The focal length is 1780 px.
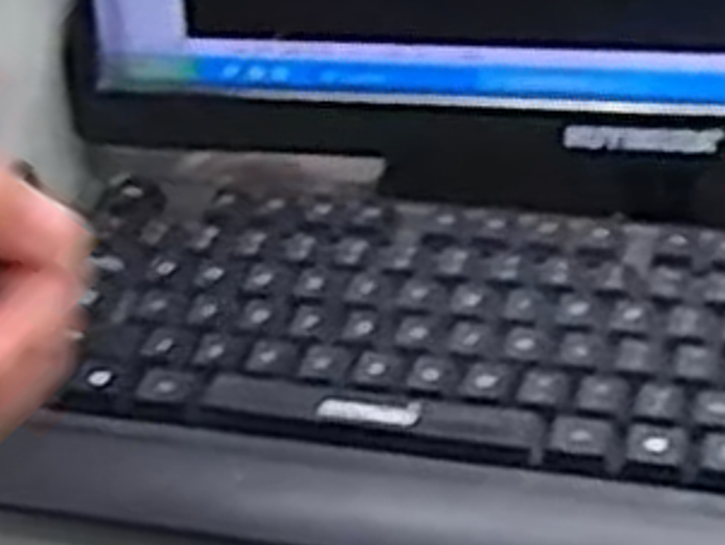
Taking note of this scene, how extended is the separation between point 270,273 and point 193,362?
2.15 inches

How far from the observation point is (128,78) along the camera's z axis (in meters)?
0.696

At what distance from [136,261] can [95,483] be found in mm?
105

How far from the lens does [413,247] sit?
2.163 feet

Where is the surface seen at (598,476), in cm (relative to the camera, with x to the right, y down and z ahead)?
(7.5, 6.4, 56.3)

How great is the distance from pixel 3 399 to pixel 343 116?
33.4cm

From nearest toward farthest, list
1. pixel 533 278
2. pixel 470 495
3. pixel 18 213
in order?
pixel 18 213 → pixel 470 495 → pixel 533 278

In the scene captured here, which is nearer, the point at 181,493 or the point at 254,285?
the point at 181,493

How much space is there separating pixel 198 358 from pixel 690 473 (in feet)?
0.568

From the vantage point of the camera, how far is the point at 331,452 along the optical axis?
58.4 centimetres

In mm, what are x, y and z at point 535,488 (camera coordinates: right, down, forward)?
(55, 68, 566)

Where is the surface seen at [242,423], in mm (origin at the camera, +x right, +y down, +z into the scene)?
(-40, 50, 599)

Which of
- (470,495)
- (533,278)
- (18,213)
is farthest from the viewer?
(533,278)

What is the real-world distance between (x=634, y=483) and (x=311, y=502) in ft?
0.339

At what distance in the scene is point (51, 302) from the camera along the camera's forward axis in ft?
1.256

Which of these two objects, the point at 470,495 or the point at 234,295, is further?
the point at 234,295

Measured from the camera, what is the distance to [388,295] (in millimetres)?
639

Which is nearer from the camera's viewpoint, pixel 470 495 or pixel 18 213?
pixel 18 213

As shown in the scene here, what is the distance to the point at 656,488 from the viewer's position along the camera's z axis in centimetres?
55.8

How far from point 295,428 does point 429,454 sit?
0.046 m

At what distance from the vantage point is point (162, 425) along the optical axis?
603 mm

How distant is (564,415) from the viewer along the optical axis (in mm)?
579

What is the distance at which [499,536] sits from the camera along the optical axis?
56.0cm
